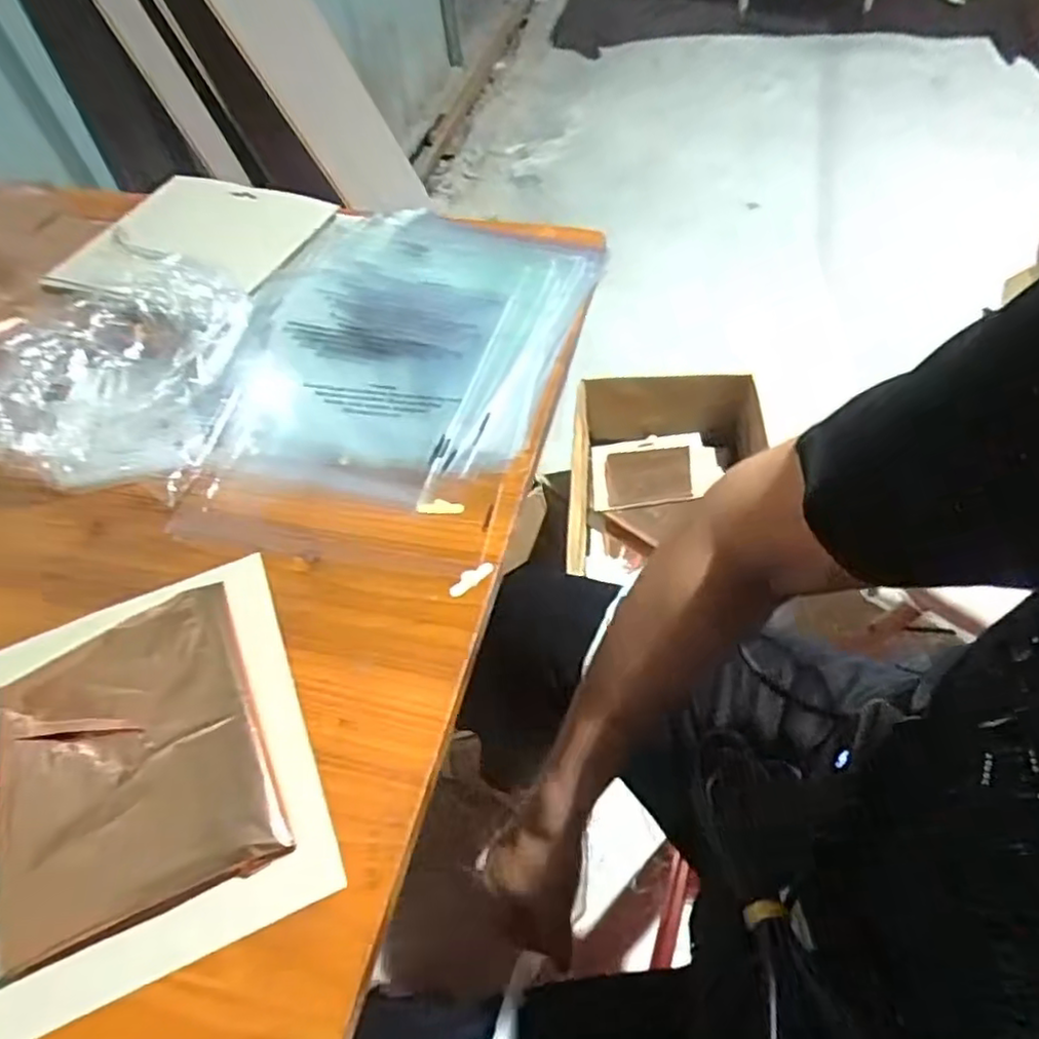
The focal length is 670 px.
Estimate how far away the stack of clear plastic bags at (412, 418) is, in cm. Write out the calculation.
Edge pixels: (434, 212), (314, 559)
Physical size ≈ 25.7 cm
Size in the image = √((434 − 314)² + (559 − 212)²) = 367 px
Depth = focal length × physical size / size in the image = 670 × 25.7 / 367 = 46.9 cm
